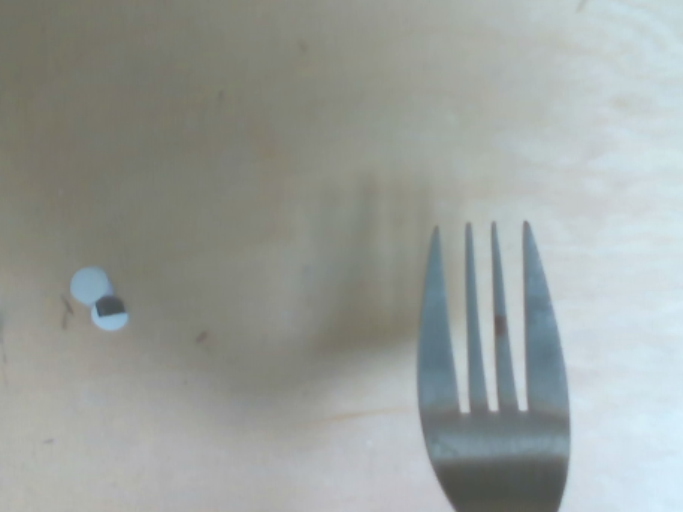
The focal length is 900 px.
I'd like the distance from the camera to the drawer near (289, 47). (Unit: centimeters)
~19.4 centimeters
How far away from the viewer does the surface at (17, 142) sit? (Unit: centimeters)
~19.8 centimeters
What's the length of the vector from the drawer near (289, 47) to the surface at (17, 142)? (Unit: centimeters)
~6.4 centimeters
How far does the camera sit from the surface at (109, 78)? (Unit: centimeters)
~19.6 centimeters
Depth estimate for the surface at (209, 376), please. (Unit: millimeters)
~204 millimeters
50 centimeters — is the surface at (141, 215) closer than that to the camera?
yes
